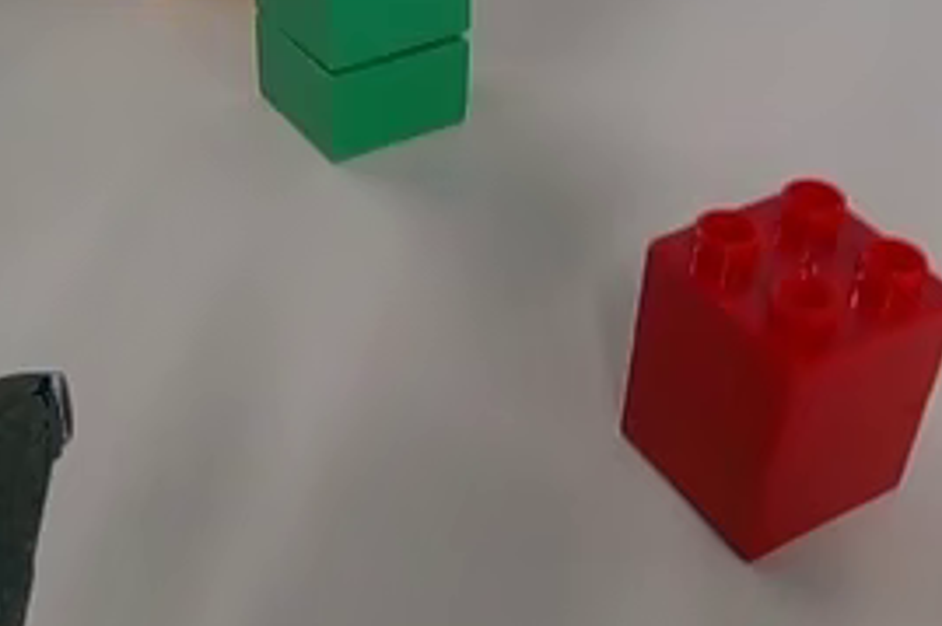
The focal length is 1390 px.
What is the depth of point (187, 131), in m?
0.274
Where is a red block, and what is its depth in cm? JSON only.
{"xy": [793, 326], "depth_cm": 17.4}
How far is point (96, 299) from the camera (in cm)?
23.3
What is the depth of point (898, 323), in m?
0.180
